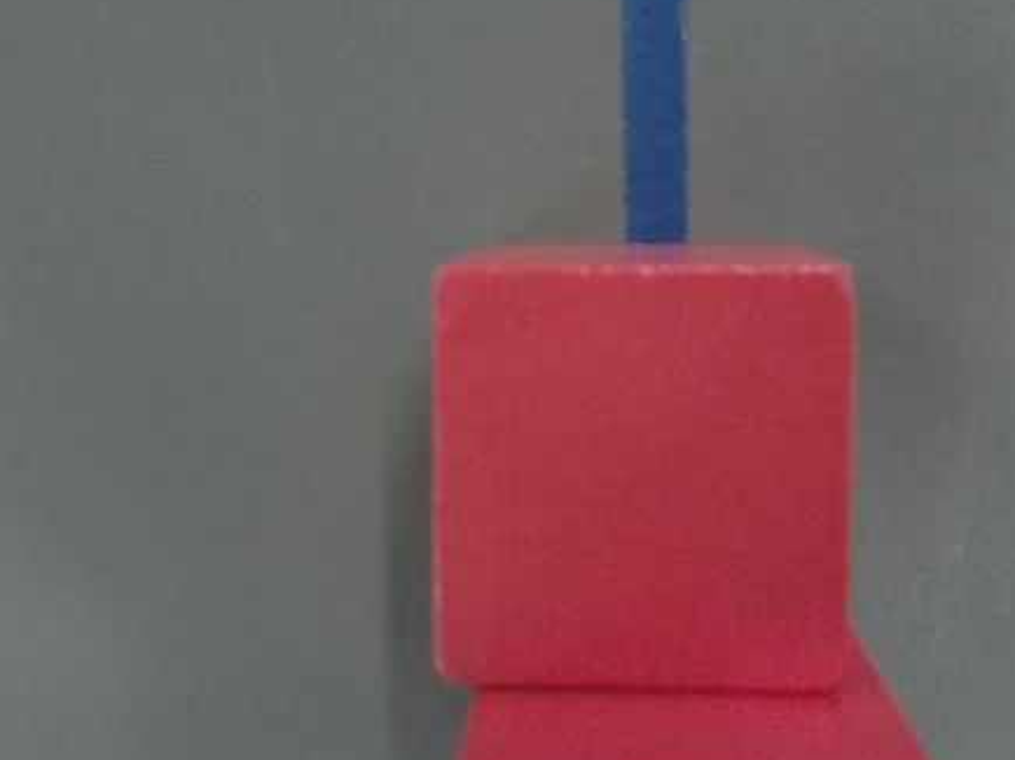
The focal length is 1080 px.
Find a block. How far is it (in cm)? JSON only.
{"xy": [644, 412], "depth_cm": 12.5}
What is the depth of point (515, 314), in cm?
12.5
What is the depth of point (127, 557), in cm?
18.3
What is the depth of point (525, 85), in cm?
17.1
